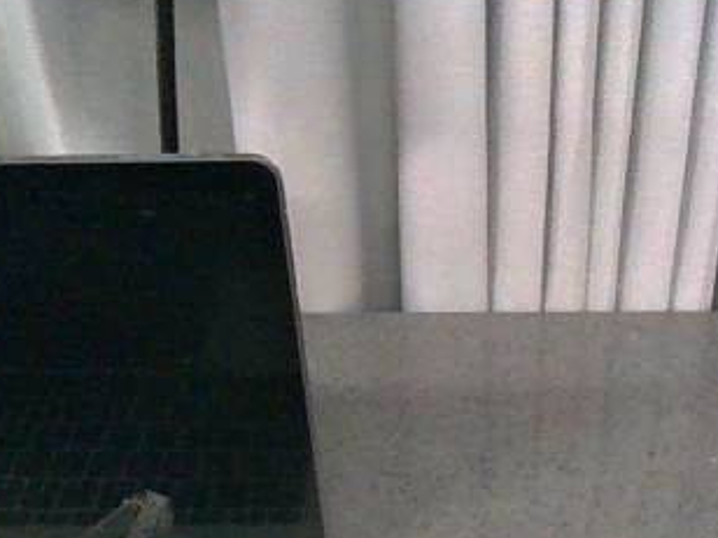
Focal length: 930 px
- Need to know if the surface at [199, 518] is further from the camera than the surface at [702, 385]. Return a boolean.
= False
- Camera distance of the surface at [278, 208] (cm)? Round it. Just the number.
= 33
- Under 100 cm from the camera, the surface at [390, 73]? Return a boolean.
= True
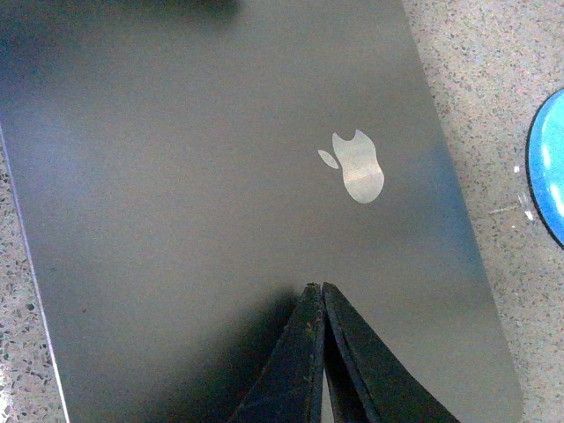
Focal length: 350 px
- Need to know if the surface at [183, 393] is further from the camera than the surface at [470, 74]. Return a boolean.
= False
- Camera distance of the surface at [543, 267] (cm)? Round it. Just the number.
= 23
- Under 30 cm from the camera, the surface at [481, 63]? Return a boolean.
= True
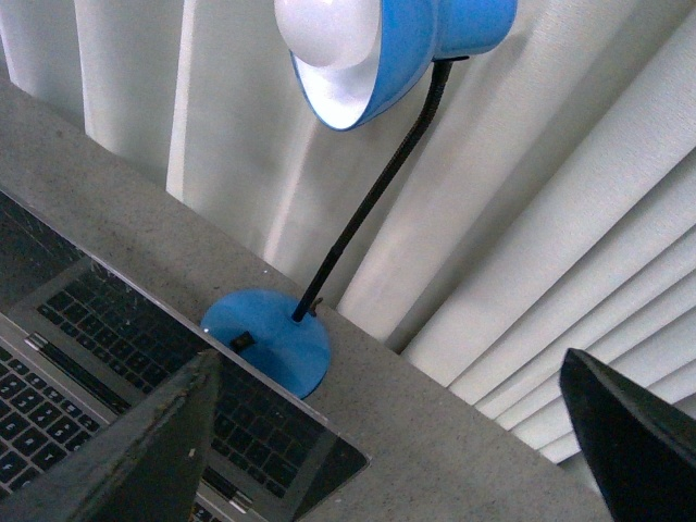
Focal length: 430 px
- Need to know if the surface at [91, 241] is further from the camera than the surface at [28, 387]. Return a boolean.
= True
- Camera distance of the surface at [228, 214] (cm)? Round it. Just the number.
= 58
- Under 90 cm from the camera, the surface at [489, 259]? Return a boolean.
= True
